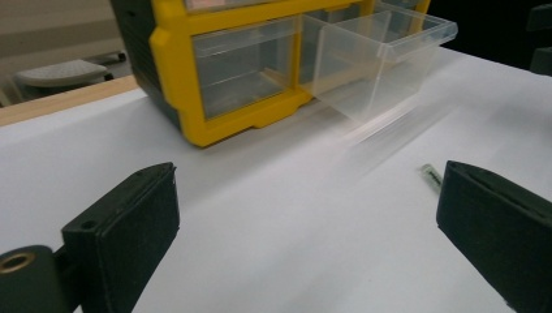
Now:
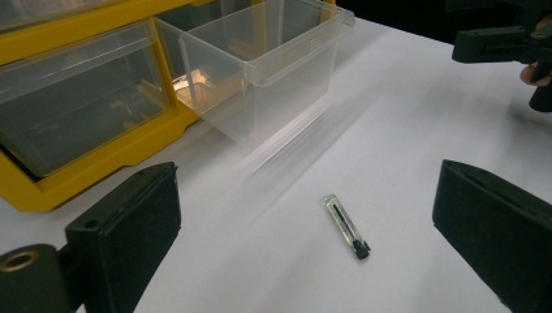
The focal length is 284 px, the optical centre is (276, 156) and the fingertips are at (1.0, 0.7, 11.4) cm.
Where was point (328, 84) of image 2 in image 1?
[420, 86]
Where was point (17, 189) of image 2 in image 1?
[196, 123]
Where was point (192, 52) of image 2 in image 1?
[328, 41]
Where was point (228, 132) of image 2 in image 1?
[341, 110]
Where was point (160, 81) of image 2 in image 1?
[289, 66]
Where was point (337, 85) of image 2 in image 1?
[423, 91]
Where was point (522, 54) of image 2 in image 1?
out of view
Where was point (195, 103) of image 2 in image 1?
[315, 84]
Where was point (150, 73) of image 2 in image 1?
[276, 62]
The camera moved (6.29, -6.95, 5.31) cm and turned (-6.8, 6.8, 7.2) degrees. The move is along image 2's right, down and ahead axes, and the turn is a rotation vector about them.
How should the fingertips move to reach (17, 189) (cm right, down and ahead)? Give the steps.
In image 1: (196, 123)
Lens distortion: small
With the camera's turn undone = (196, 123) rotated by (6.8, -6.8, -7.2) degrees = (150, 99)
Parallax in x = 150 - 17 = 133 px
Pixels from centre = 150 - 276 = -126 px
Depth = (focal length · move right - pixels from centre · move ahead) / parallax = (284 · 6.29 - (-126) · 5.31) / 133 = (1786.36 - (-669.06)) / 133 = 2455.42 / 133 = 18.5 cm
Right of the camera ≈ -17.1 cm
Down from the camera ≈ 2.2 cm
Offset = (right, down, depth) - fingertips = (-17.1, 2.2, 18.5) - (1.0, 0.7, 11.4) = (-18.1, 1.5, 7.1) cm
Between the fingers? no
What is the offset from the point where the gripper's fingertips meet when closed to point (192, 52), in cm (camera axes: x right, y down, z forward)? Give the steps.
In image 1: (328, 41)
Lens distortion: small
With the camera's turn undone = (328, 41) rotated by (6.8, -6.8, -7.2) degrees = (278, -3)
Parallax in x = 278 - 192 = 86 px
Pixels from centre = 278 - 276 = 2 px
Depth = (focal length · move right - pixels from centre · move ahead) / parallax = (284 · 6.29 - 2 · 5.31) / 86 = (1786.36 - 10.62) / 86 = 1775.74 / 86 = 20.6 cm
Right of the camera = (x - centre x) · depth / focal length = (192 - 276) · 20.6 / 284 = -6.1 cm
Down from the camera = (y - centre y) · depth / focal length = (52 - 156) · 20.6 / 284 = -7.5 cm
Offset = (right, down, depth) - fingertips = (-6.1, -7.5, 20.6) - (1.0, 0.7, 11.4) = (-7.1, -8.2, 9.2) cm
Between the fingers? no
